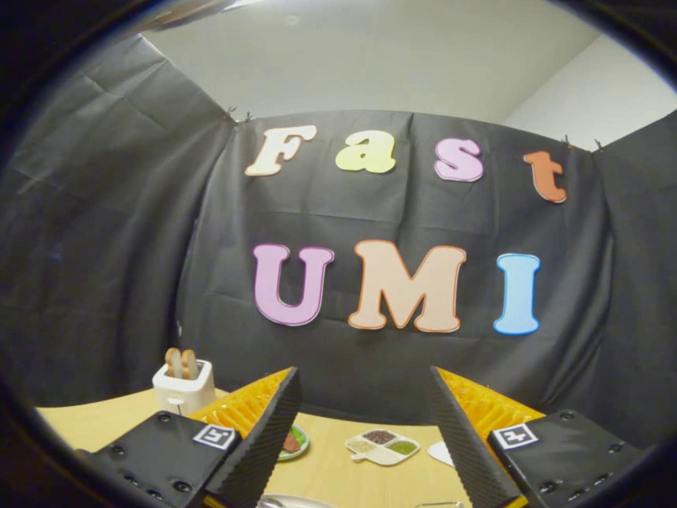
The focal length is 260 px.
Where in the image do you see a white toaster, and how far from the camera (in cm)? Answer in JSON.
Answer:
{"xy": [183, 386], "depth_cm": 43.0}

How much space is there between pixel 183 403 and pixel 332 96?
2581 millimetres

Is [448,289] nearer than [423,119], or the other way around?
[448,289]

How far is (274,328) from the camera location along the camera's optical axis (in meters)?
0.850

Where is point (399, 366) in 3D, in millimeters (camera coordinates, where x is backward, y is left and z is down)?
(-727, -183, 406)

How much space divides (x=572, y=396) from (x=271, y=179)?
1.547 m

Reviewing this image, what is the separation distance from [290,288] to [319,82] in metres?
2.138

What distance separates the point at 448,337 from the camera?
0.719 m

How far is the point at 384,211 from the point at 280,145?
0.635 m

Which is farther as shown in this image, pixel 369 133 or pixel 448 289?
pixel 369 133

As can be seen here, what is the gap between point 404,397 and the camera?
0.691 m

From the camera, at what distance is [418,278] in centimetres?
79.4

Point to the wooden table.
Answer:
(349, 486)

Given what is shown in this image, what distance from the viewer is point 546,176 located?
0.780 m

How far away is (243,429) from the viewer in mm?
73

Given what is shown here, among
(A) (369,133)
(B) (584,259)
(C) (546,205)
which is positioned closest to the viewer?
(B) (584,259)

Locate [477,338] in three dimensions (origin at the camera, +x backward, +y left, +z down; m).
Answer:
(-0.695, -0.435, 0.303)

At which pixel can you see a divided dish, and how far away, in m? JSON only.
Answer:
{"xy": [382, 445], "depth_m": 0.465}

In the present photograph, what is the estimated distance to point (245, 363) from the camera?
0.836 m

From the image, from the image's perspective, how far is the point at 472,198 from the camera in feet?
2.736
